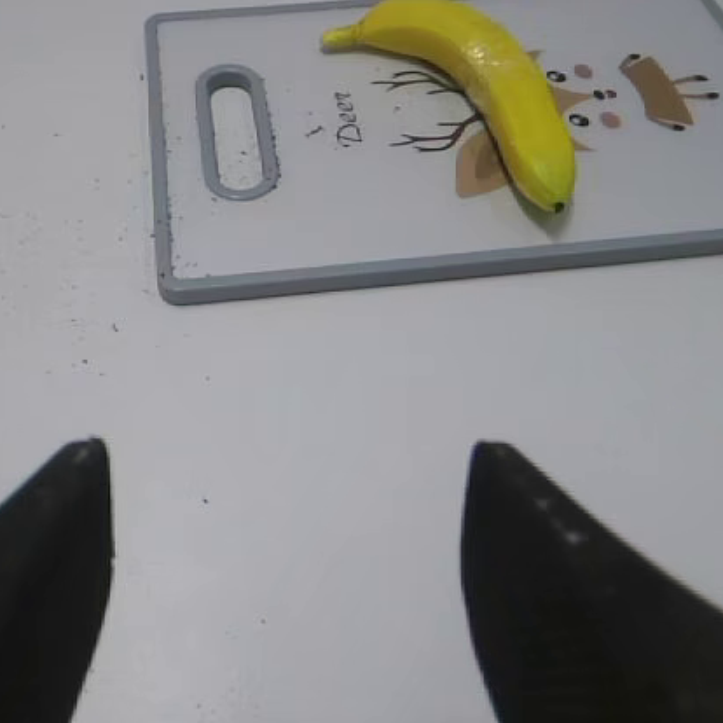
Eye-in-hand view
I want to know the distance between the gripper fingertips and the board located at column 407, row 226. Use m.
0.321
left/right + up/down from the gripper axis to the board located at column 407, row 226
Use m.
right: 0.064 and down: 0.053
